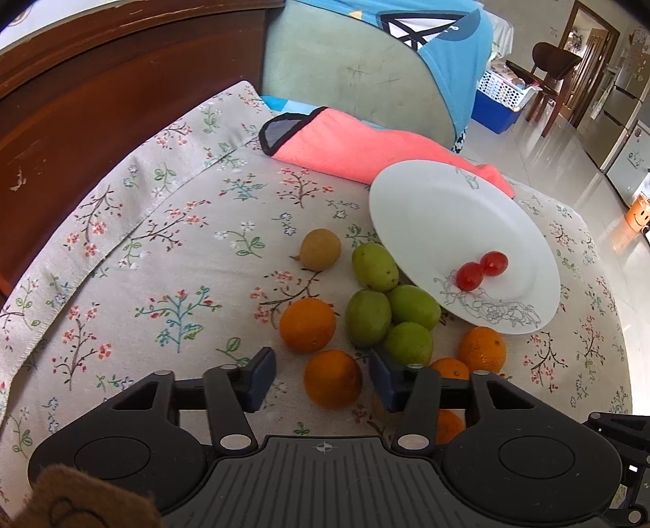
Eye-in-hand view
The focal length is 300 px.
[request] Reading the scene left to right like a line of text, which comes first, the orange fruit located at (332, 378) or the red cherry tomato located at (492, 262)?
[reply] the orange fruit
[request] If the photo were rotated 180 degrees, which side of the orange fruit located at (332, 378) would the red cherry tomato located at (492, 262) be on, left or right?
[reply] left
